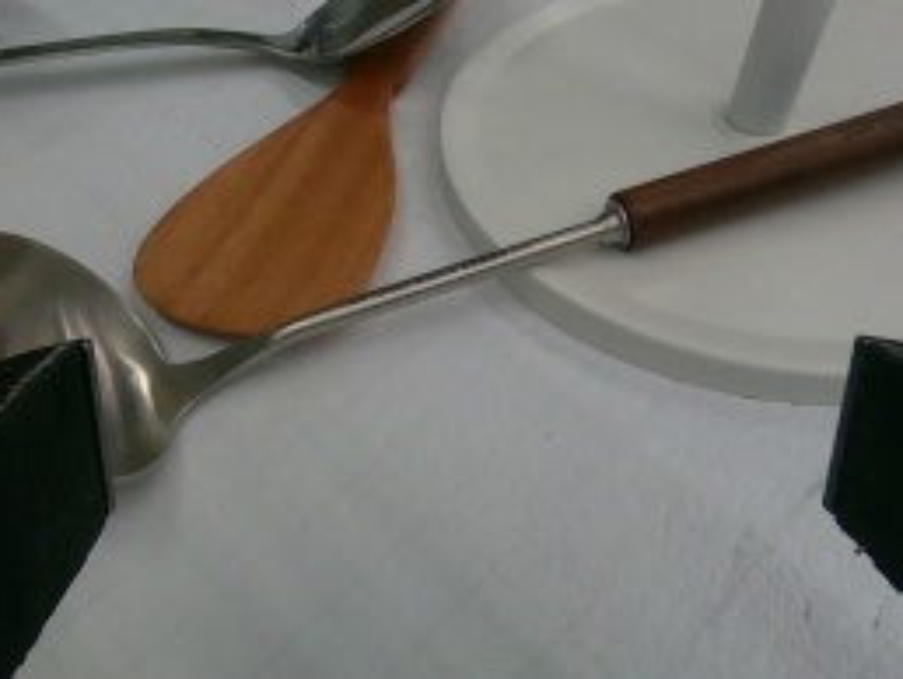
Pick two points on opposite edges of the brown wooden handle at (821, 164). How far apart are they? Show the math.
Actual size ≈ 1.6 cm
Endpoints: (811, 130), (828, 183)
Apparent size = sqrt((828 - 811)^2 + (183 - 130)^2) = 56 px
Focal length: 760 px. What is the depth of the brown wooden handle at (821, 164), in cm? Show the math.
Depth = focal length * actual size / apparent size = 760 * 1.6 / 56 = 21.7 cm
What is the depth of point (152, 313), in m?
0.229
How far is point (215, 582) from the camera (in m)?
0.174
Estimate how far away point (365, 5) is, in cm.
29.2
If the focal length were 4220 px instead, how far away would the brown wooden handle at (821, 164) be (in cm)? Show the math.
Depth = focal length * actual size / apparent size = 4220 * 1.6 / 56 = 120.6 cm
